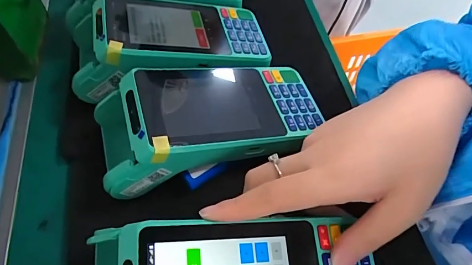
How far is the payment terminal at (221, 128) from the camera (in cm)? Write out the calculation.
Opposite edges: (102, 182), (323, 117)
Actual size ≈ 17.5 cm
Size in pixels = √((323 - 102)² + (182 - 117)²) = 230 px
Focal length ≈ 350 px
Depth = focal length × actual size / size in pixels = 350 × 17.5 / 230 = 26.6 cm
